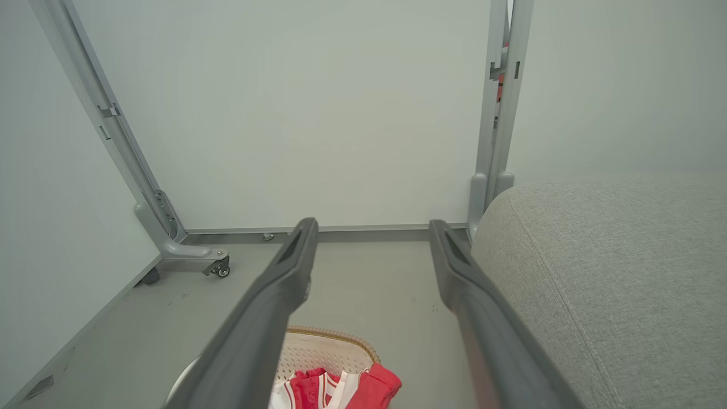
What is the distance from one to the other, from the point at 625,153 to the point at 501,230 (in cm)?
52.9

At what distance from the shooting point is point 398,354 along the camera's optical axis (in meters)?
0.575

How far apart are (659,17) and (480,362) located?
2.765ft

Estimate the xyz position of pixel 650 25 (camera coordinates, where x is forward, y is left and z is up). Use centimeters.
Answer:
(53.1, -59.1, 36.6)

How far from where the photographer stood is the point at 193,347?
0.642 meters

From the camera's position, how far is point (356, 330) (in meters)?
0.635

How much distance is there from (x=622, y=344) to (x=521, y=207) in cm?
22.7

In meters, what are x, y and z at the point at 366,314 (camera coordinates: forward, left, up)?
(0.668, -0.009, -0.268)

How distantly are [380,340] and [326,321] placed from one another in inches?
5.51

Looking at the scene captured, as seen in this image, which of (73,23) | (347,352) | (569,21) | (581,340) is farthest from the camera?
(73,23)

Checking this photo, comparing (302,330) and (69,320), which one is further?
(69,320)

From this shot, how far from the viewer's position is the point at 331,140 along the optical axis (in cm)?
73.5

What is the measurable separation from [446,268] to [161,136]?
0.941 metres

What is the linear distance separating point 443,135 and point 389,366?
1.771 feet

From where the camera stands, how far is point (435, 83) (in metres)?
0.640

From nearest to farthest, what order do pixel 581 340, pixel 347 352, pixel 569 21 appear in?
pixel 581 340 < pixel 347 352 < pixel 569 21

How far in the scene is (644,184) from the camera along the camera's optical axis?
37.7cm

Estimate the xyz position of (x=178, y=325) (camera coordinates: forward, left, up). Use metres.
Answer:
(0.707, 0.477, -0.316)

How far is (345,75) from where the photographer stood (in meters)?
0.652

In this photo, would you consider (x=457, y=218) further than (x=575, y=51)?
Yes

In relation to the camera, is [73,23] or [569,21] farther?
[73,23]

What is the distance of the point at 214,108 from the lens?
2.374ft

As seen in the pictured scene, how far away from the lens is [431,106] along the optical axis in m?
0.666
